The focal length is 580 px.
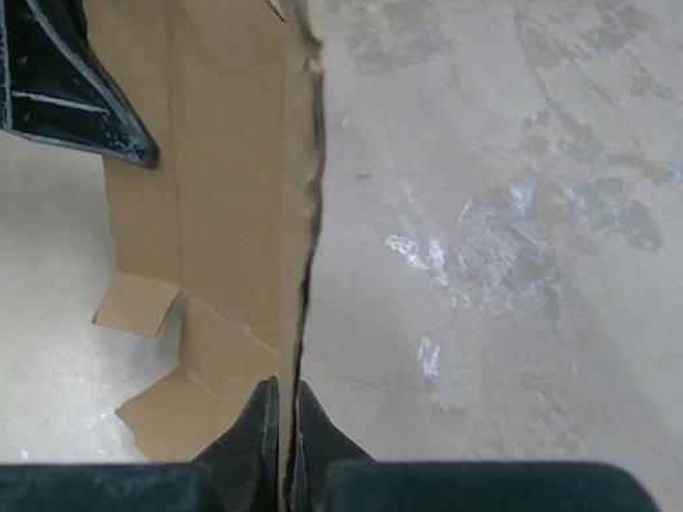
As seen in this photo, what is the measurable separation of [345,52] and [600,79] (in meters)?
0.193

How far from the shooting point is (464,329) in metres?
0.363

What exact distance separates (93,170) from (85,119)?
0.503 feet

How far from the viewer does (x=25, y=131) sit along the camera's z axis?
29.8 cm

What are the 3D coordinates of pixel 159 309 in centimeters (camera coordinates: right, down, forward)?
(-10.6, 3.1, 32.5)

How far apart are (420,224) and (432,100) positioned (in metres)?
0.107

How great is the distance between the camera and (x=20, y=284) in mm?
395

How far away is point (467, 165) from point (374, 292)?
0.383 ft

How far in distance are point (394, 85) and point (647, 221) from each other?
0.203 meters

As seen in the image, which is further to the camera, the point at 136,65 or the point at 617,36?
the point at 617,36

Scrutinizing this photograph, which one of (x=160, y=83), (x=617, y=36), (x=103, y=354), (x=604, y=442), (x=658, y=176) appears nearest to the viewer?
(x=160, y=83)

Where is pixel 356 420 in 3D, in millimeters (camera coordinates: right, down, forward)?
(8, 98, 341)

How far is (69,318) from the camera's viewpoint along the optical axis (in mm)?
381

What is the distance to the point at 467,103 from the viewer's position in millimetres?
440

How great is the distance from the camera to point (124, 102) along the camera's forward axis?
0.287m

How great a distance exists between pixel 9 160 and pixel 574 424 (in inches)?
17.79

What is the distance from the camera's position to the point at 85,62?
11.04 inches

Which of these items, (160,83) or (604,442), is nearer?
(160,83)

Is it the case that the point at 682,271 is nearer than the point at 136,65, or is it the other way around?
the point at 136,65

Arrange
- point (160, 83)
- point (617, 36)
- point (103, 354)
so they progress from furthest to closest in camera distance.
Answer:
point (617, 36)
point (103, 354)
point (160, 83)

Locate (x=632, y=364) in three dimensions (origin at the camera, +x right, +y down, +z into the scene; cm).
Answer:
(16.9, 6.4, 34.8)

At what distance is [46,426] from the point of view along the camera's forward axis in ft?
1.143

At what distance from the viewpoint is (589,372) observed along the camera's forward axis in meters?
0.347
